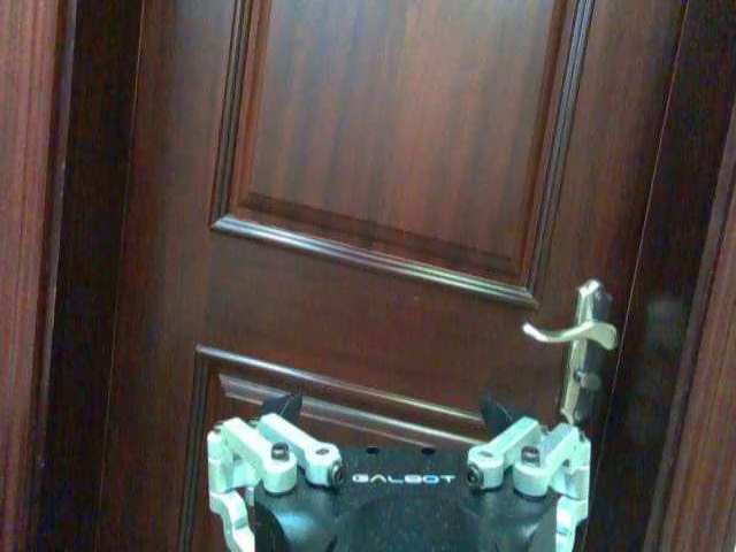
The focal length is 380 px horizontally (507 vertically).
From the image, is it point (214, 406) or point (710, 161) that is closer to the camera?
point (710, 161)

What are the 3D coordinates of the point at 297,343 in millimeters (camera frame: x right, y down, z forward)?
(-104, 63, 509)

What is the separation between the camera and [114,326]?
1.644 feet

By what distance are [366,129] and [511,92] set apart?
190 millimetres

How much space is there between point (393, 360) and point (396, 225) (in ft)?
0.445

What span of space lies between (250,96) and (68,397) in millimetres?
355

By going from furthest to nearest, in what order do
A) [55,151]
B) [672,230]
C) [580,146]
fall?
[580,146], [672,230], [55,151]

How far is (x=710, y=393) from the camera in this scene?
38.5cm

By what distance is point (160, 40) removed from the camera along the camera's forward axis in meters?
0.482

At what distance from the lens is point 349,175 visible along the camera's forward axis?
0.494 metres

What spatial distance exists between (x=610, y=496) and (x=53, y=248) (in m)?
0.690

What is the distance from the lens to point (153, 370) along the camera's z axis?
514 millimetres

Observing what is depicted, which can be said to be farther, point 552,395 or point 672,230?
point 552,395

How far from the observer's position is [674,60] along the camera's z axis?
47.1cm

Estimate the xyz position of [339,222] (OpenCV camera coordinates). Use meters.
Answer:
(-0.045, -0.058, 0.498)

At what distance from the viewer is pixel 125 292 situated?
0.505 meters

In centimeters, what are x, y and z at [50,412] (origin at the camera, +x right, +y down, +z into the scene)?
(-36.9, 11.2, 42.3)

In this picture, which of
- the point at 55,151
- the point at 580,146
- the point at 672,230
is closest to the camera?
the point at 55,151

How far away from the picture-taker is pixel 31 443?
1.360 feet

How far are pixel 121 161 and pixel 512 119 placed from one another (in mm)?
503

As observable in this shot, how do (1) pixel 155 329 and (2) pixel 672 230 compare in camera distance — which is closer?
(2) pixel 672 230

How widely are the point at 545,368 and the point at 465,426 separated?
123 mm

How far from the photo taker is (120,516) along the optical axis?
20.92 inches
